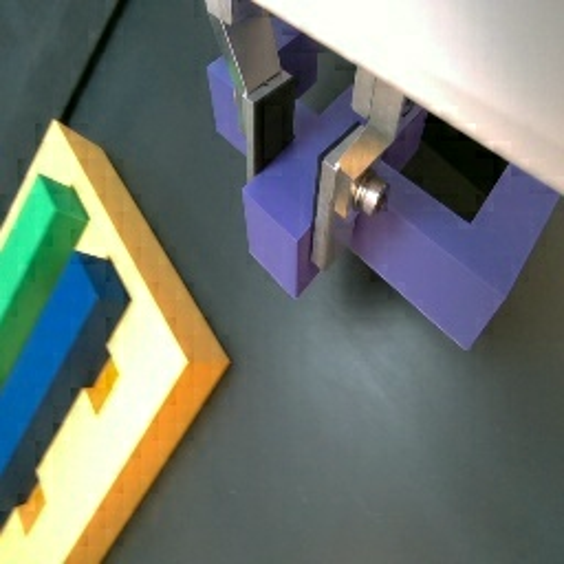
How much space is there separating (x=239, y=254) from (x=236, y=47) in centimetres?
15.3

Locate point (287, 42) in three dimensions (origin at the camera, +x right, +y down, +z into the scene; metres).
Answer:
(0.007, -0.108, 0.204)

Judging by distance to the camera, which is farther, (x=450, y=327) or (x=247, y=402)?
(x=247, y=402)

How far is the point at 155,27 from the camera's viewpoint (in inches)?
13.77

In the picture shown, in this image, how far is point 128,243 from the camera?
264 millimetres

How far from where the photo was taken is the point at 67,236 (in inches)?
10.62

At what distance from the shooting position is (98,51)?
0.388m

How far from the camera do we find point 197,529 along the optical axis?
264 millimetres

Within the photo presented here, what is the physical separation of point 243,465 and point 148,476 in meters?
0.081

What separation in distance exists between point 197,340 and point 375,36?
0.203 meters

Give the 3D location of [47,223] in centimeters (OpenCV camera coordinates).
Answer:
(-16.9, -3.4, 25.4)

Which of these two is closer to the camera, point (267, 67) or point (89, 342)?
point (267, 67)

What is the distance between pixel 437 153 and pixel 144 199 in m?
0.254

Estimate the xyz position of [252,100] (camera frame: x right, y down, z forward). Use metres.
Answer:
(-0.009, -0.055, 0.138)

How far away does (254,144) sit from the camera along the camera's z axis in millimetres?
148

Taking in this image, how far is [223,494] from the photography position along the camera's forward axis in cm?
25.8

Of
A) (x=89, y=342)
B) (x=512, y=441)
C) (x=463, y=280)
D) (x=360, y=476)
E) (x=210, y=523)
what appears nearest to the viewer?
(x=463, y=280)

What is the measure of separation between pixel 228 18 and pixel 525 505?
226 millimetres

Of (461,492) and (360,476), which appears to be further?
(360,476)

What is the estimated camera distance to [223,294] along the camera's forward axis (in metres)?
0.278

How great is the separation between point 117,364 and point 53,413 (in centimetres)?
5.8

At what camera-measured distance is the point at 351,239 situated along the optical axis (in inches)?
6.60

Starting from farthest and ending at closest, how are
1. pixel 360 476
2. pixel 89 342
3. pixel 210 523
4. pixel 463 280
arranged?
pixel 210 523, pixel 89 342, pixel 360 476, pixel 463 280
